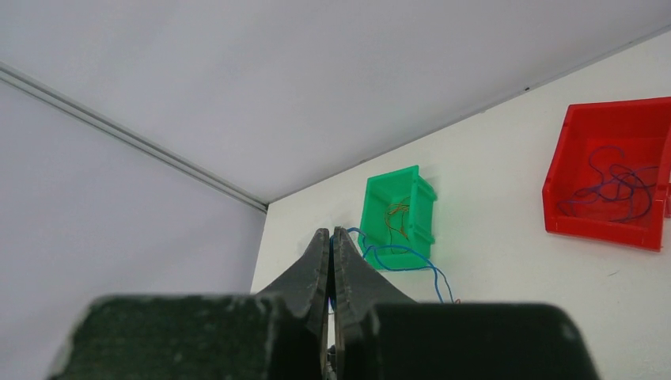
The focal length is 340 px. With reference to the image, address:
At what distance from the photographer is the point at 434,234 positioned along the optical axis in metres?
0.63

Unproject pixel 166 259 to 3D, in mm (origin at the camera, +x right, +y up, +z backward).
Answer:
(-432, -168, -866)

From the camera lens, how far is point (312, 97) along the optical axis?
28.74 inches

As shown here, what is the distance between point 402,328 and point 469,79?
2.319 ft

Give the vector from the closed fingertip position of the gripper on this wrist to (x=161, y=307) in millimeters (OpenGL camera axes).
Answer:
(-16, 7, 117)

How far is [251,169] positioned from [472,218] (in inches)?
24.39

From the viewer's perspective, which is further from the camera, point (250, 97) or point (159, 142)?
point (159, 142)

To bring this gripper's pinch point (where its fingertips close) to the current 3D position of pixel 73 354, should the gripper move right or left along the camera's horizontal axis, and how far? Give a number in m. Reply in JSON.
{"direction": "left", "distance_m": 0.022}

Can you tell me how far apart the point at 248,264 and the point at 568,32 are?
939 mm

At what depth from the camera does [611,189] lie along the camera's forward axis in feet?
1.53

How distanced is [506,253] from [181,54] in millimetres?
689

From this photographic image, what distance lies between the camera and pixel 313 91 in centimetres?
71.3

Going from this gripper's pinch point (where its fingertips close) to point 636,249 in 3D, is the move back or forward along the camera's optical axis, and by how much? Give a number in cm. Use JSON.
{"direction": "forward", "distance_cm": 27.5}

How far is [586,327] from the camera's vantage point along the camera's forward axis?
1.390ft

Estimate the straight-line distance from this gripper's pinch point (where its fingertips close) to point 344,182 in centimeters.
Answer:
73.8

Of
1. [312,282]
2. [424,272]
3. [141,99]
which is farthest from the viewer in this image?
[141,99]

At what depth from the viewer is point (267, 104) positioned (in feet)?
2.49

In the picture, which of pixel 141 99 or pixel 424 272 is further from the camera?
pixel 141 99

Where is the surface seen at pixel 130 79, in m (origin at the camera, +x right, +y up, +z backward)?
(-0.445, 0.245, -0.732)

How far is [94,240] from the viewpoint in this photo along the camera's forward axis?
0.76 metres

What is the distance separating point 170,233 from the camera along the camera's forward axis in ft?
2.92

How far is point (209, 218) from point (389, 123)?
58.0 cm

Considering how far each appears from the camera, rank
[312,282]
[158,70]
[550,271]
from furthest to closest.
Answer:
1. [158,70]
2. [550,271]
3. [312,282]

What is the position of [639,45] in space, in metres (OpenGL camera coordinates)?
(0.477, 0.232, -0.533)

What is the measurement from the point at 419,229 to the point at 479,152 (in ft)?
0.65

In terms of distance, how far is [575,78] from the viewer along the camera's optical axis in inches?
22.85

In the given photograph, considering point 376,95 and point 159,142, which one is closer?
point 376,95
